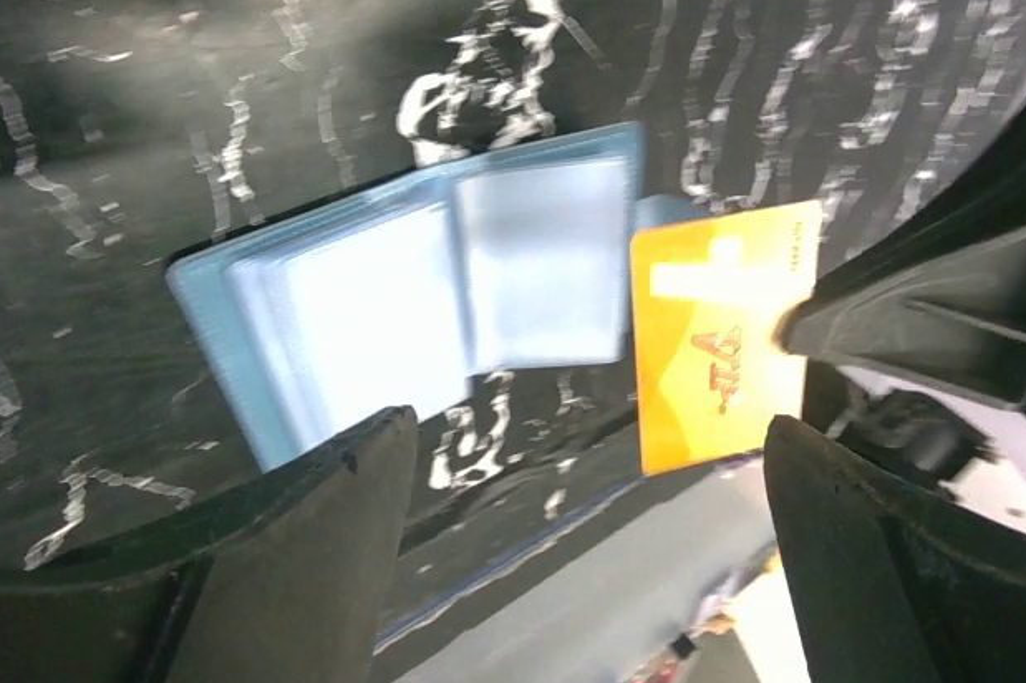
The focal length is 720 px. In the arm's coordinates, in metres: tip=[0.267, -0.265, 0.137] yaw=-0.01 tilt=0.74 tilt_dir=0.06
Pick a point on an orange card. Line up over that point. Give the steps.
Orange card: pixel (720, 269)
Where the gripper would land: (318, 176)
Gap right in the picture ≈ 0.060 m
Gap up in the picture ≈ -0.004 m
Picture right, in the arm's axes = (cos(yaw), sin(yaw)) = (cos(-0.01), sin(-0.01)) = (1.000, -0.010)
Picture up, in the arm's axes = (-sin(yaw), cos(yaw)) = (0.010, 1.000)
Move = gap right × picture right + gap up × picture up = 0.060 × (1.000, -0.010) + (-0.004) × (0.010, 1.000) = (0.060, -0.005) m
Target = tip + move = (0.267, -0.265) + (0.060, -0.005) = (0.327, -0.270) m
Length of the move = √(0.060² + (-0.005)²) = 0.060 m
Lined up to begin with (within 0.02 m)? 0.060 ≥ 0.02, so no
